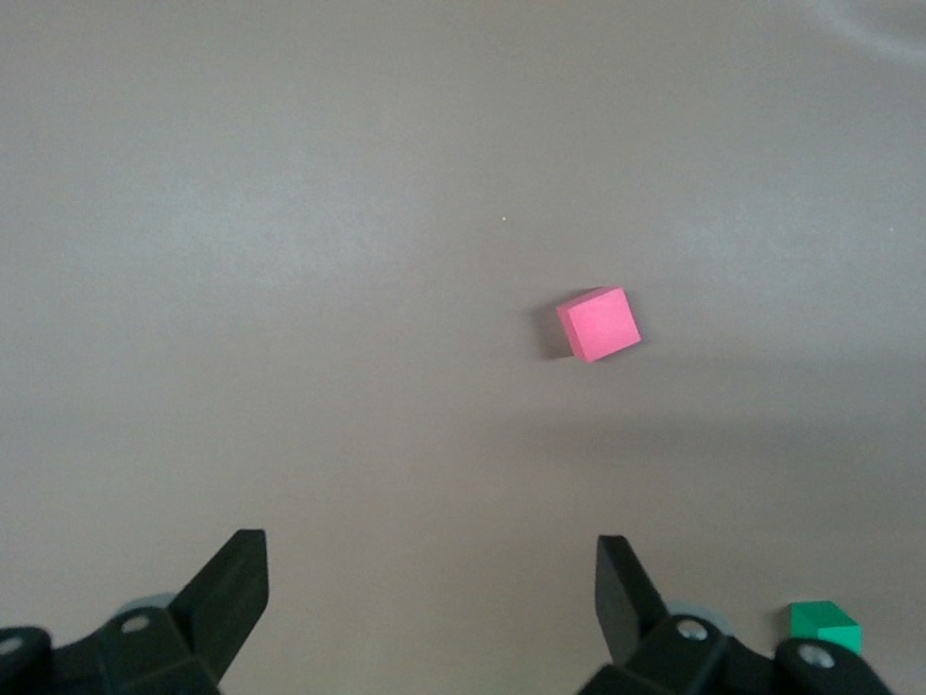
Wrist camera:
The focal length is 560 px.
Q1. To get to the pink cube near (599,325), must the green cube near (815,618) move right or left in the picture?
A1. Left.

Q2. For grasp planning: is the width of the pink cube near (599,325) more than 3.3 centimetres?
A2. Yes.

Q3. Looking at the picture, is the green cube near (815,618) down or up from the pink cube near (599,325)? Just say which.
A3. Down.

